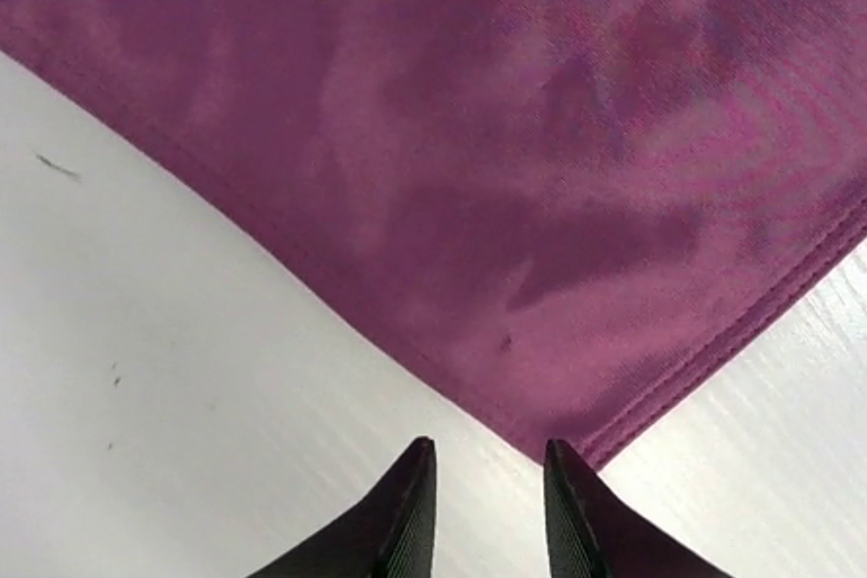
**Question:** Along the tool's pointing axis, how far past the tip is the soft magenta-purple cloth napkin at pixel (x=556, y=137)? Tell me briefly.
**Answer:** Approximately 0.063 m.

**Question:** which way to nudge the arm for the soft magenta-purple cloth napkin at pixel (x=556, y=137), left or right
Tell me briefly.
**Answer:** Going by the photo, right.

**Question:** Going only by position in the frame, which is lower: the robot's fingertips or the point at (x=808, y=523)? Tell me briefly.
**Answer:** The point at (x=808, y=523) is lower in the frame.

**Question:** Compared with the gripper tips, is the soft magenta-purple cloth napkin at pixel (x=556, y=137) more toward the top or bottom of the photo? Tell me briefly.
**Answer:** The soft magenta-purple cloth napkin at pixel (x=556, y=137) is closer to the top edge than the gripper tips.

